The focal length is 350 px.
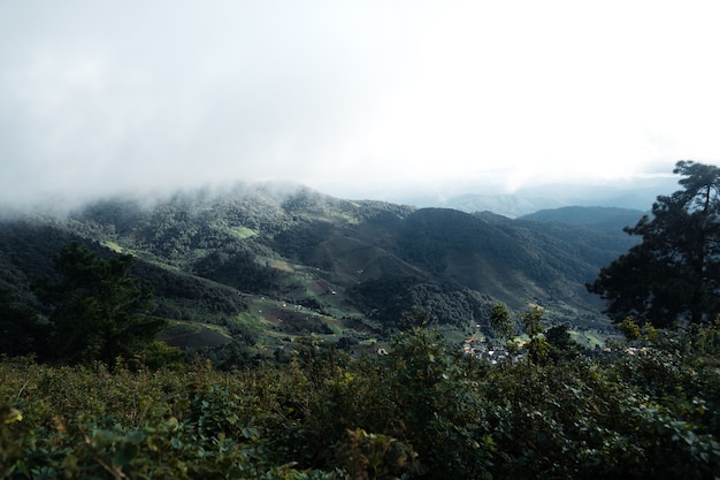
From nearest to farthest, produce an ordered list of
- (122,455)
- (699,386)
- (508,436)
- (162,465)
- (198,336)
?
(122,455) < (162,465) < (508,436) < (699,386) < (198,336)

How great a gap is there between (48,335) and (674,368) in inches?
1505

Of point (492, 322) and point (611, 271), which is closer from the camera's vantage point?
point (492, 322)

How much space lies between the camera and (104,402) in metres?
5.68

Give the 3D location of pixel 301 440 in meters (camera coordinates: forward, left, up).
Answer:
(4.80, 0.79, -2.72)

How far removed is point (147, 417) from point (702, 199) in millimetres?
29409

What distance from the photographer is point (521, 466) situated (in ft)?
12.1

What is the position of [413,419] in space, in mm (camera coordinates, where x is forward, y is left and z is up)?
(4145, -628, -2107)

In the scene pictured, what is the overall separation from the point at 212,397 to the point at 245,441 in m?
1.24

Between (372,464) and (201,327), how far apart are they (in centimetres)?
7775

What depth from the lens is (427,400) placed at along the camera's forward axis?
164 inches

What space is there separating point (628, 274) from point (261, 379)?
23784 mm

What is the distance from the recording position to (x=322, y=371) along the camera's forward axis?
7.68 m

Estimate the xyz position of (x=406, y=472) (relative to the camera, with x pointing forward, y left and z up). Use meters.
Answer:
(3.59, -0.47, -2.37)

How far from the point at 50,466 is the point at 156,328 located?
28578 mm

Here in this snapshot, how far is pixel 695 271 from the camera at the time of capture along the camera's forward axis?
65.1 ft

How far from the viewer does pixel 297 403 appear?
6406 millimetres

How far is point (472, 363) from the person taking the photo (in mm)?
8414

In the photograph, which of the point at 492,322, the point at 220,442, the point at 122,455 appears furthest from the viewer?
the point at 492,322

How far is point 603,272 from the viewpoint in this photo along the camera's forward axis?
23.1 meters

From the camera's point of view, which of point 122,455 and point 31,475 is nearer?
point 122,455

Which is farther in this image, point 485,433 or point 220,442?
point 485,433

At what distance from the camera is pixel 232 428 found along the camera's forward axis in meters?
4.71
